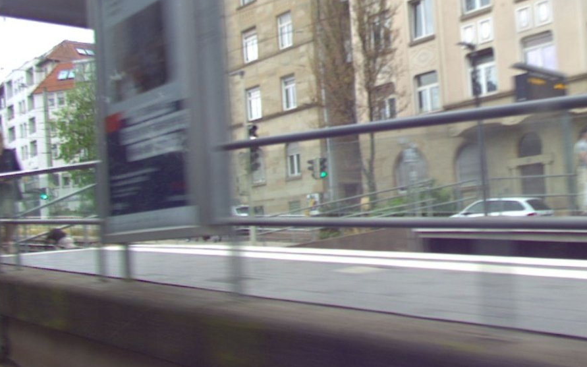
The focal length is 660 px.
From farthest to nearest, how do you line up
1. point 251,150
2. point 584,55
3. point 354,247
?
1. point 584,55
2. point 354,247
3. point 251,150

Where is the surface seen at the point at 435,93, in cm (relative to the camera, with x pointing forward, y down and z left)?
(268, -37, -59)

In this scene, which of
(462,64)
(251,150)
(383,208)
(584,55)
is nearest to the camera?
(383,208)

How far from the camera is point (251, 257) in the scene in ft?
17.7

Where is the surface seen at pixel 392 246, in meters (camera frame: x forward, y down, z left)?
(5.64, 0.53, -0.86)

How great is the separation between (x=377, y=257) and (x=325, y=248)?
1076 millimetres

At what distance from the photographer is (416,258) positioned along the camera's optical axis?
457cm

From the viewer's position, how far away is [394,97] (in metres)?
2.82

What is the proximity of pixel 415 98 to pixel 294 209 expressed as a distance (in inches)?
37.9

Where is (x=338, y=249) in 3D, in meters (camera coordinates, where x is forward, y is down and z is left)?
(5.60, 0.55, -0.40)

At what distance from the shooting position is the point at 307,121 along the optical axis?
331 cm

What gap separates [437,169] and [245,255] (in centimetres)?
326

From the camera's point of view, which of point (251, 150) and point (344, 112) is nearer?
point (344, 112)

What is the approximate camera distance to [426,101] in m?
2.72

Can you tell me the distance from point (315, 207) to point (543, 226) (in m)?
9.43

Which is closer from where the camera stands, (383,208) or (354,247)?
(383,208)

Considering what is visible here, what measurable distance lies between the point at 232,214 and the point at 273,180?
43.6 meters

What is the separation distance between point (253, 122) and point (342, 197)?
0.77 m

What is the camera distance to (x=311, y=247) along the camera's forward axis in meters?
6.07

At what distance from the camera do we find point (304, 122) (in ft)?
11.0

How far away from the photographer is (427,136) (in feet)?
8.92

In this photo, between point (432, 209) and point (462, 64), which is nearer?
point (432, 209)

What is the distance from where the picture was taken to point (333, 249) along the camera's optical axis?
5.64 m
